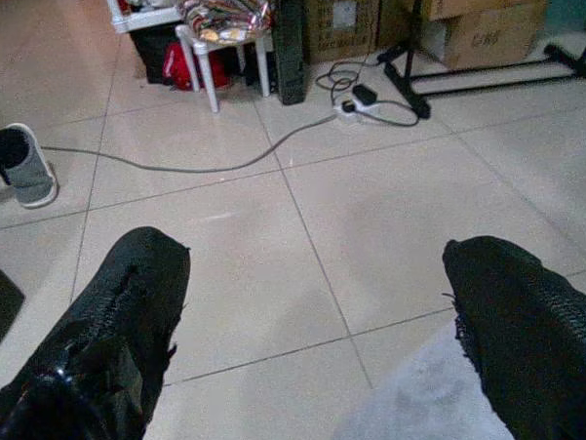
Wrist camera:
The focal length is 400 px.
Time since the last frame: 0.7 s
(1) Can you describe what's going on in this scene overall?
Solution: The view looks down at a shiny, pale tiled floor, with two dark, rough-edged gripper fingers reaching in from the bottom corners. A grey shoe sits at the left, and a cable runs across the tiles to a power strip. In the background there are cardboard boxes, a black metal stand and a small white stool with something colourful on it.
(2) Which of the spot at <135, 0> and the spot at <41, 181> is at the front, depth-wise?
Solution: When the spot at <135, 0> and the spot at <41, 181> are compared by distance to the camera, the closer is the spot at <41, 181>.
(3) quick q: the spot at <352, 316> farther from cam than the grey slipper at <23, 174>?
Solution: No
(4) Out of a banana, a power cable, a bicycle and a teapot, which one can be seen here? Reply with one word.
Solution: Cable
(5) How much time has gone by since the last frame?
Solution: It has been 0.7 s since the last frame.
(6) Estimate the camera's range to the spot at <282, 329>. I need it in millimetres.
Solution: The photo places the spot at <282, 329> at a depth of 790 mm.
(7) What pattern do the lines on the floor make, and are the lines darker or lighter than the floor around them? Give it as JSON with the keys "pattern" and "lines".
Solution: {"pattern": "grid", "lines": "darker"}
